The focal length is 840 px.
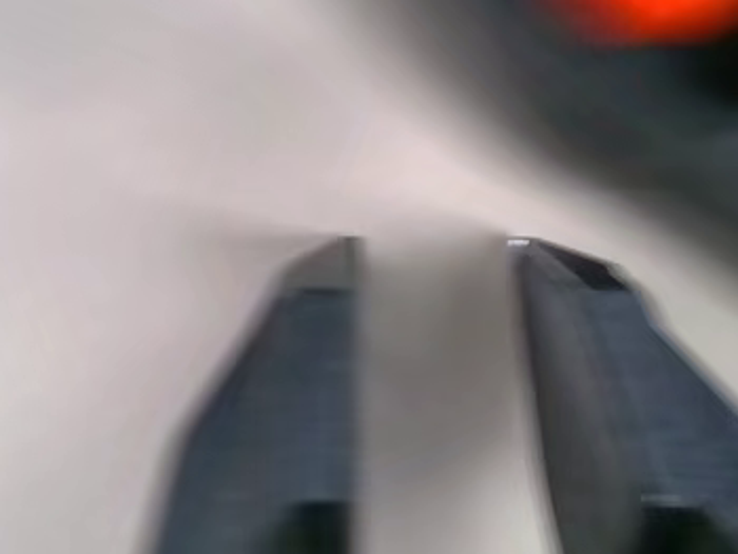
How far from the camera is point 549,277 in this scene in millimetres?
89

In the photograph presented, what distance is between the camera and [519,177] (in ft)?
0.365

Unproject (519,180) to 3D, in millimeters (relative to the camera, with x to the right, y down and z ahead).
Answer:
(20, -13, 111)

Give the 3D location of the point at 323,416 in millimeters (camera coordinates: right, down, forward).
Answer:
(-4, 11, 67)

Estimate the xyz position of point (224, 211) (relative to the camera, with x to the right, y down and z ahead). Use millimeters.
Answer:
(-19, -9, 110)

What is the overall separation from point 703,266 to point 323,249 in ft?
0.163

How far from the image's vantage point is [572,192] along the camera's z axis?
0.363 ft

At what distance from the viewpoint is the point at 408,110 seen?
0.112 metres

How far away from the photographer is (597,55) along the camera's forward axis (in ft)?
0.332

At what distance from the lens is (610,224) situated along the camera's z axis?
0.110 metres

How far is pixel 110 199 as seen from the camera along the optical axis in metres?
0.109

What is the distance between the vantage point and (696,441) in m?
0.067

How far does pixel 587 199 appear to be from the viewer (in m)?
0.111
